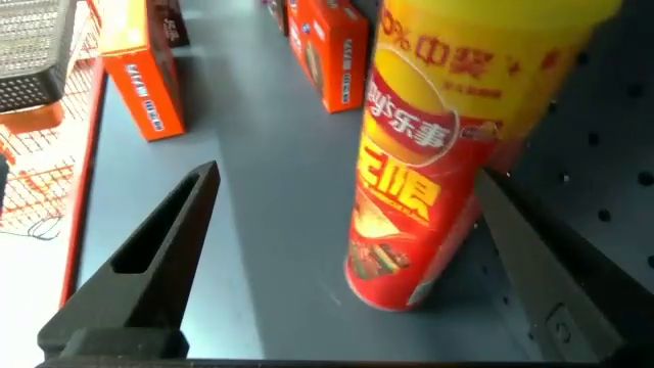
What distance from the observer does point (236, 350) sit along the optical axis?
228mm

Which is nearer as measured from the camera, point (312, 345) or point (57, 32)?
point (312, 345)

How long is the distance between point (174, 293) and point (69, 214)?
278 millimetres

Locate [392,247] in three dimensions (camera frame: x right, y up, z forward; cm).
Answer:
(3.6, -3.4, 17.7)

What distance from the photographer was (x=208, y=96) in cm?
39.8

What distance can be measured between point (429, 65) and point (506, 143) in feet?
0.137

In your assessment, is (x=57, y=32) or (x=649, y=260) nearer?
(x=649, y=260)

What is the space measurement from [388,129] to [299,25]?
32.1 centimetres

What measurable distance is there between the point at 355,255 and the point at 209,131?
0.228 m

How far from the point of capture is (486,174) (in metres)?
0.115

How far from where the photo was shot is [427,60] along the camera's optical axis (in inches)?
3.98

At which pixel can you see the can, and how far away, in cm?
(410, 204), 14.9 cm

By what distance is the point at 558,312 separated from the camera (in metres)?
0.078

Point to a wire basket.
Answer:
(30, 51)

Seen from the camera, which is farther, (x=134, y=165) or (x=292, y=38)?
(x=292, y=38)

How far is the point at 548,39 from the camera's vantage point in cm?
8.6

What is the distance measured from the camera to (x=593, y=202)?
162mm

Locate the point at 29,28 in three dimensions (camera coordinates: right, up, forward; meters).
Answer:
(-0.584, 0.307, 0.652)

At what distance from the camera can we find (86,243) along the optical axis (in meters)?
0.273
